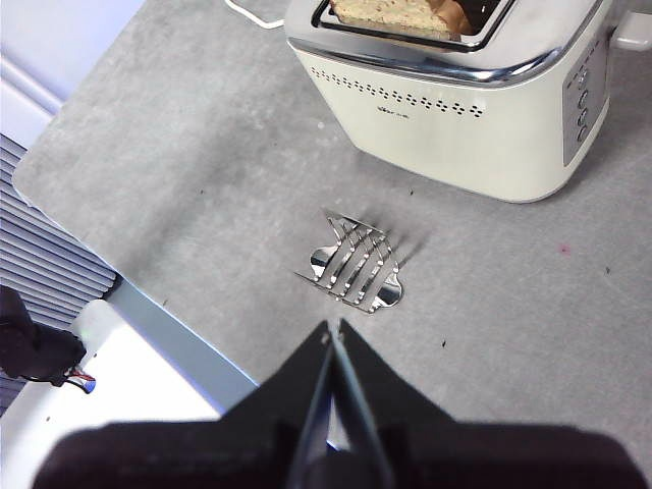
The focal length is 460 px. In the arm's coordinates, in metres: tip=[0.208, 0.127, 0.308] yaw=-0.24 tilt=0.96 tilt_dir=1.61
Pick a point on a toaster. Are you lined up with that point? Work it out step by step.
Toaster: pixel (480, 103)
Where the gripper would land if lowered straight down: (468, 463)
Offset right in the picture ≈ 0.055 m
Offset up in the picture ≈ 0.203 m
Picture right, in the arm's axes = (cos(yaw), sin(yaw)) = (cos(-0.24), sin(-0.24)) = (0.971, -0.238)
Picture up, in the arm's axes = (-sin(yaw), cos(yaw)) = (0.238, 0.971)
Move = offset right * picture right + offset up * picture up = 0.055 * (0.971, -0.238) + 0.203 * (0.238, 0.971) = (0.102, 0.184) m
New position = tip + move = (0.208, 0.127) + (0.102, 0.184) = (0.310, 0.311) m
Length of the move = sqrt(0.102^2 + 0.184^2) = 0.210 m
Lined up (within 0.02 m)? 0.210 >= 0.02, so no
